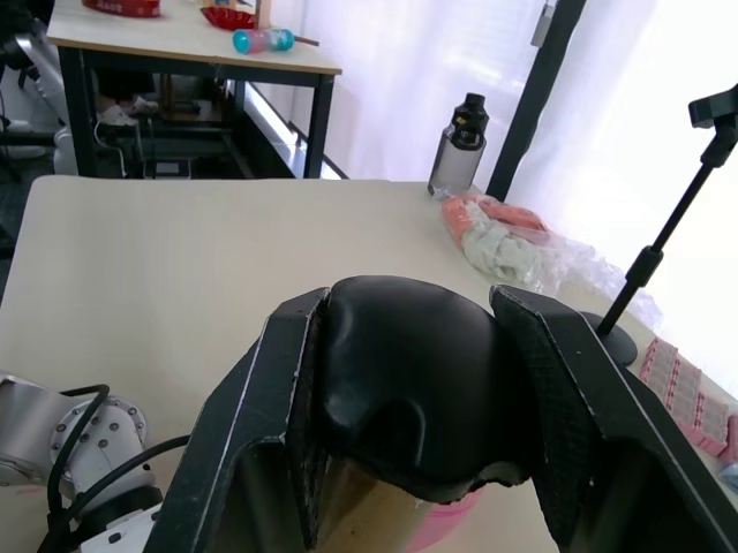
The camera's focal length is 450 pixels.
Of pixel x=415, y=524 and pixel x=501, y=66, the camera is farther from pixel x=501, y=66.
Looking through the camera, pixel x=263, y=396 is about 2.5 inches away.
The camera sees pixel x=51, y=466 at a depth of 10.7 inches.
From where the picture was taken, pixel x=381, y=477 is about 2.6 inches away.
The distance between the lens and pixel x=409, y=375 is 2.7 inches.
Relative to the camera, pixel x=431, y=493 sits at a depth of 2.5 inches.
